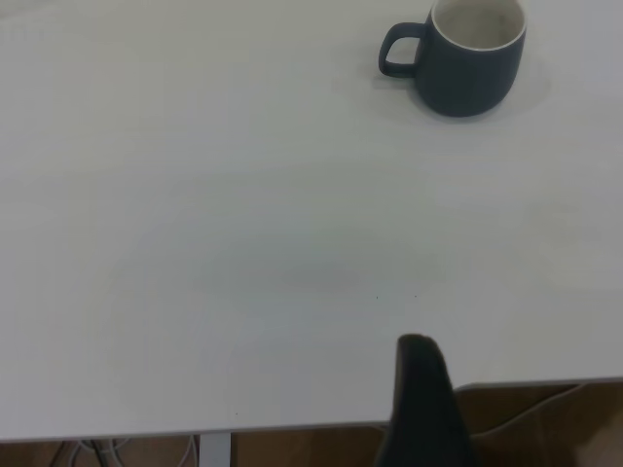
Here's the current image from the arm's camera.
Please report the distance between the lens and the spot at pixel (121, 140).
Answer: 56.5 cm.
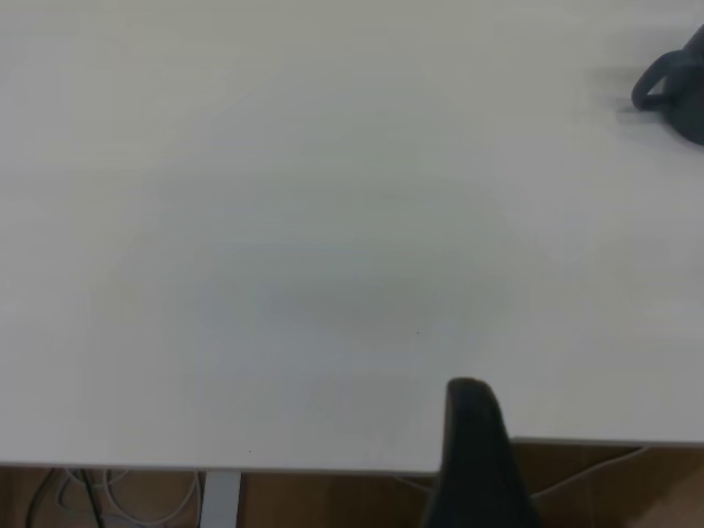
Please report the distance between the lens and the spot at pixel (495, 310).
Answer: 50.3 cm.
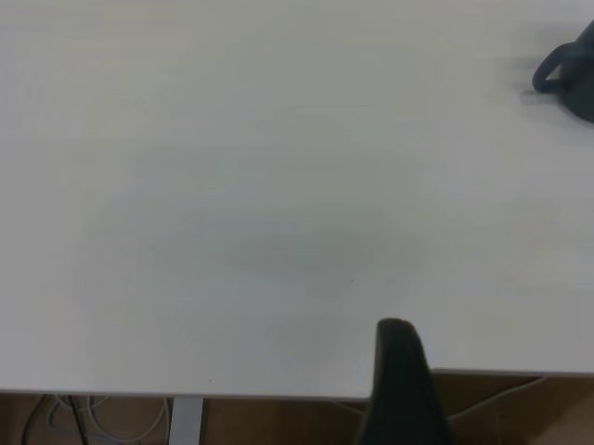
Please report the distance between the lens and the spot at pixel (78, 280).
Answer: 49.2 cm.
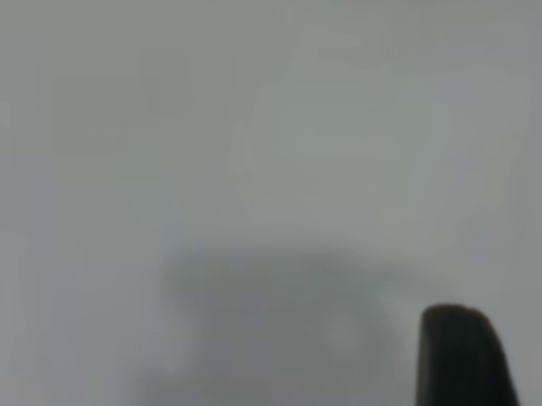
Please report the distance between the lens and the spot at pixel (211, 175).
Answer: 43.7 cm.
